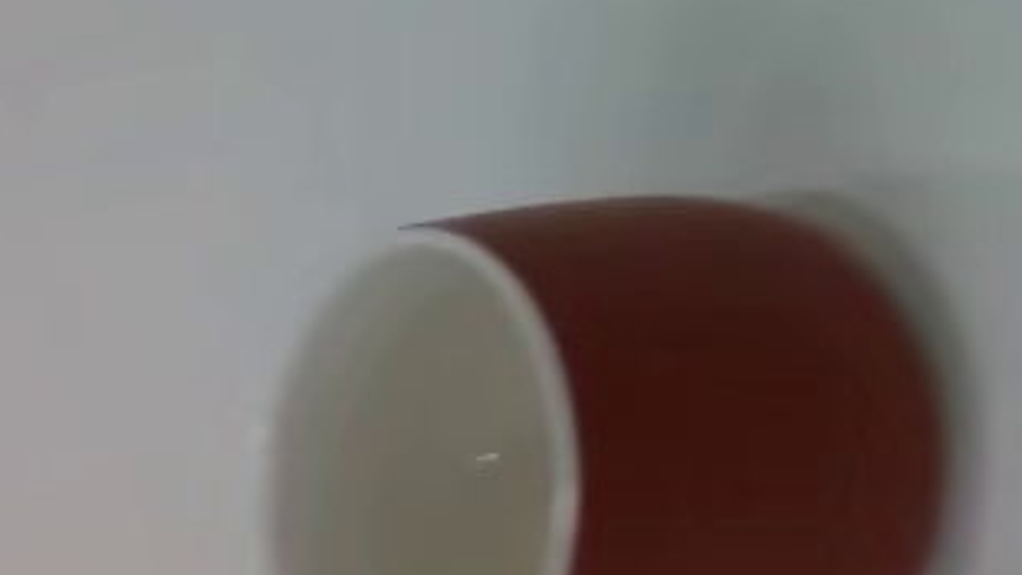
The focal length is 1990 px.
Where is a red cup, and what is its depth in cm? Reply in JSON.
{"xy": [609, 455], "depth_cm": 28.9}
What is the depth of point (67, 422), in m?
0.551
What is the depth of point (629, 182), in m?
0.413
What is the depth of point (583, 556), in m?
0.284
